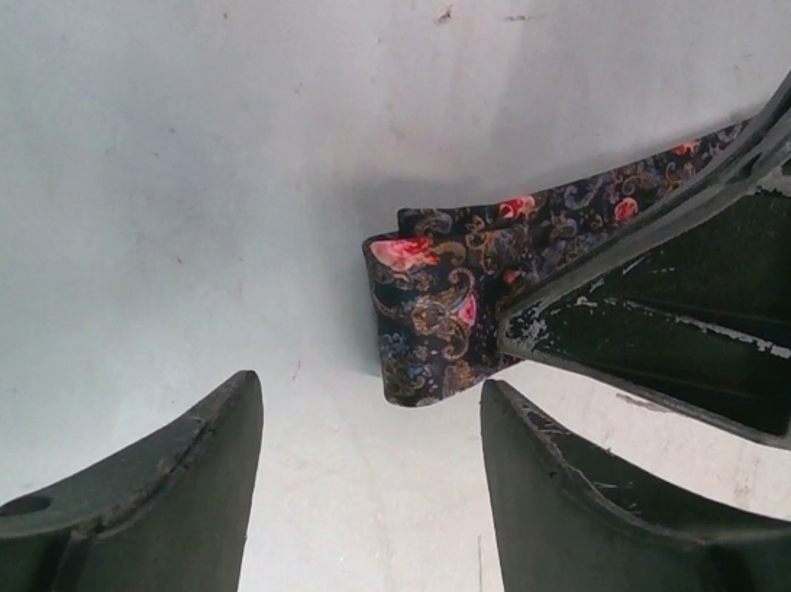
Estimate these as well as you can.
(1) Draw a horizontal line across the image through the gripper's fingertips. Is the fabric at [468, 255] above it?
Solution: yes
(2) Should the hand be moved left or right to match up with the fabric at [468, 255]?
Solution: right
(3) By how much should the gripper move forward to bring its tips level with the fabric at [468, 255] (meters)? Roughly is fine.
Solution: about 0.05 meters
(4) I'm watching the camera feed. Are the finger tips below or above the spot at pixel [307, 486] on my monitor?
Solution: above
